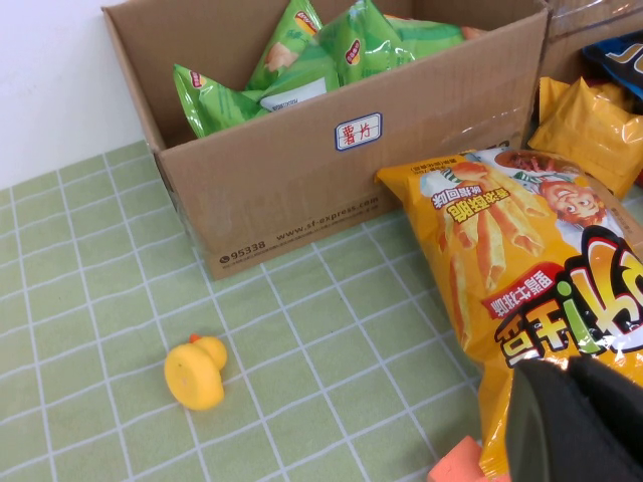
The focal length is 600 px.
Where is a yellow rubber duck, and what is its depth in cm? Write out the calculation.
Location: (195, 372)
Edge pixels: (191, 408), (198, 335)
Size in pixels = sqrt((198 - 191)^2 + (408 - 335)^2) = 73 px
Actual size ≈ 5.3 cm
Distance = focal length * actual size / size in pixels = 600 * 5.3 / 73 = 43.6 cm
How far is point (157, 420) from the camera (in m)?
0.446
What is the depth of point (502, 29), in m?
0.439
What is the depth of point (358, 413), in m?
0.432
